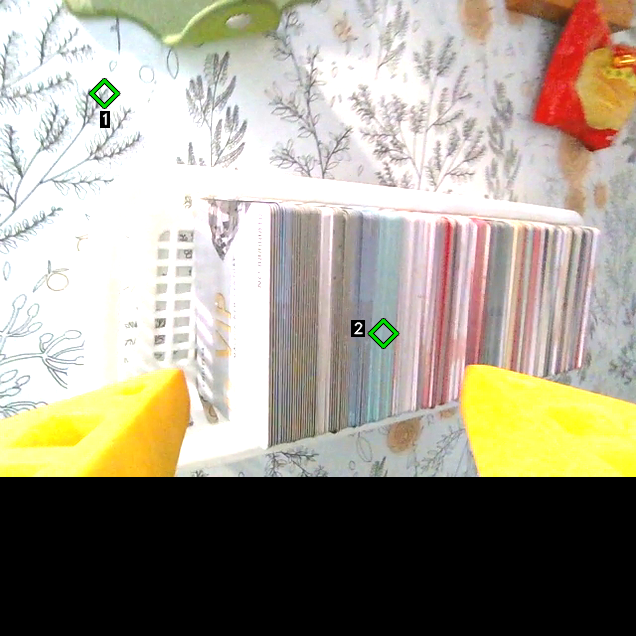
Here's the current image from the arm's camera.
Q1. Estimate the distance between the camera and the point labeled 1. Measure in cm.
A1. 14.4 cm

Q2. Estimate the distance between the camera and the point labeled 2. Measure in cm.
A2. 15.0 cm

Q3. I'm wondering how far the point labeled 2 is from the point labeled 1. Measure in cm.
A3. 13.9 cm

